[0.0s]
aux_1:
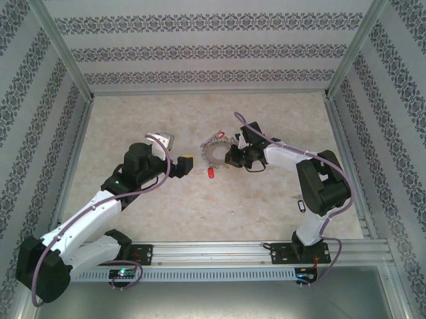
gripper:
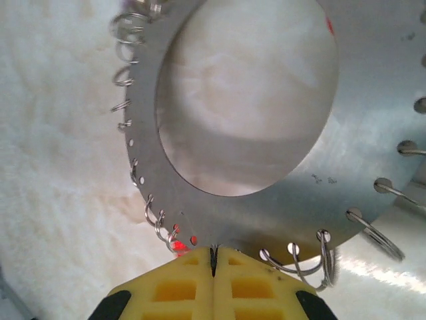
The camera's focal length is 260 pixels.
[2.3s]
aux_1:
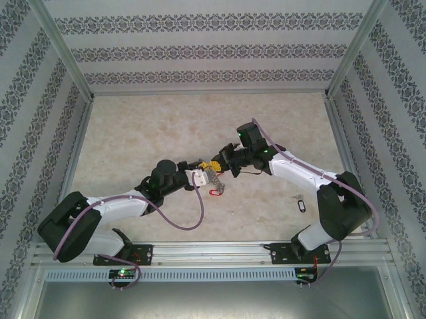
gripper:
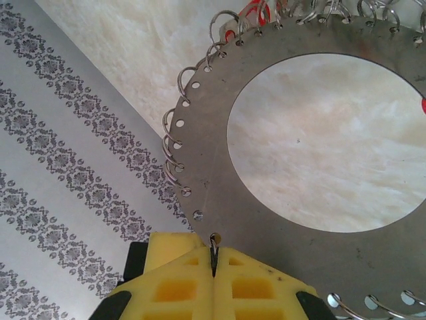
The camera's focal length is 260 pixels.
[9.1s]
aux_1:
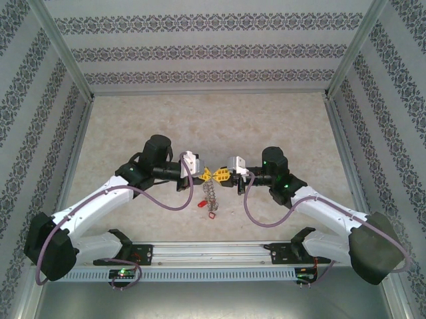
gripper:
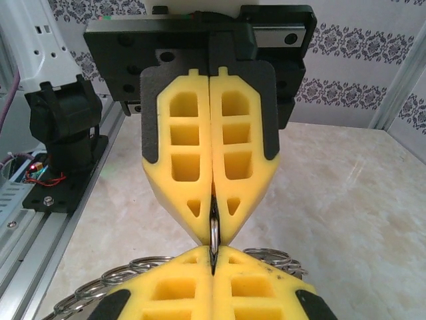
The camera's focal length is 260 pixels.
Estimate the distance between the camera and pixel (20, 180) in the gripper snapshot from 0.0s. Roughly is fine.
The distance from the camera to pixel (20, 180) in the gripper snapshot from 0.0s is 36cm.
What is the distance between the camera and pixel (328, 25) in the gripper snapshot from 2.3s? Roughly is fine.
As far as I can tell, pixel (328, 25) in the gripper snapshot from 2.3s is 15cm from the camera.
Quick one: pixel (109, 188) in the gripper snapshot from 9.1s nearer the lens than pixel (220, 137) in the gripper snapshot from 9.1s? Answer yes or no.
no
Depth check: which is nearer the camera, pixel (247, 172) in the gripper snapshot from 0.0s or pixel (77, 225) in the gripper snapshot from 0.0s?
Comparing how far pixel (247, 172) in the gripper snapshot from 0.0s and pixel (77, 225) in the gripper snapshot from 0.0s are from the camera, the nearer is pixel (247, 172) in the gripper snapshot from 0.0s.
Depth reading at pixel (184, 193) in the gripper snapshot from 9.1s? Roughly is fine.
Pixel (184, 193) in the gripper snapshot from 9.1s appears at a camera distance of 9cm.
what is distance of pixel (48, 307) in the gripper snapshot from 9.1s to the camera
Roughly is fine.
Pixel (48, 307) in the gripper snapshot from 9.1s has a depth from the camera of 26cm.
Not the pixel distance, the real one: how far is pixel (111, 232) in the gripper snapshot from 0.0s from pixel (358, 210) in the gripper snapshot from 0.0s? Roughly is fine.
The straight-line distance between pixel (111, 232) in the gripper snapshot from 0.0s and pixel (358, 210) in the gripper snapshot from 0.0s is 20cm.
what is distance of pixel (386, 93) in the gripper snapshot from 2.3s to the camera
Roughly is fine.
The camera is separated from pixel (386, 93) in the gripper snapshot from 2.3s by 16cm.
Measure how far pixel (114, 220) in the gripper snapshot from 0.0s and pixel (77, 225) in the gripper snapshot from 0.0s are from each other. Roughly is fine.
The estimated distance from pixel (77, 225) in the gripper snapshot from 0.0s to pixel (114, 220) in the gripper snapshot from 0.0s is 8cm.
